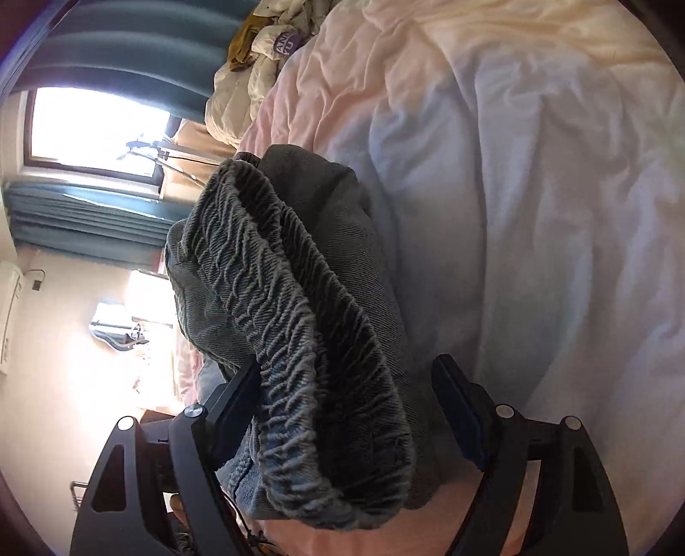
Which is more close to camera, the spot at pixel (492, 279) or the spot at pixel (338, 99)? The nearer one is the spot at pixel (492, 279).
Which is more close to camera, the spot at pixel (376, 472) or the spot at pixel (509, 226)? The nearer one is the spot at pixel (376, 472).
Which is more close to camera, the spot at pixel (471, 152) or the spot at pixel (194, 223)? The nearer one is the spot at pixel (194, 223).
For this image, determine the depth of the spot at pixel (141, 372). Estimated at 118.8 cm.
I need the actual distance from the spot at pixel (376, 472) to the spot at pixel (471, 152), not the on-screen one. Straight line: 16.1 cm.
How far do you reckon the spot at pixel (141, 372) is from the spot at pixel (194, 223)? approx 173.5 cm
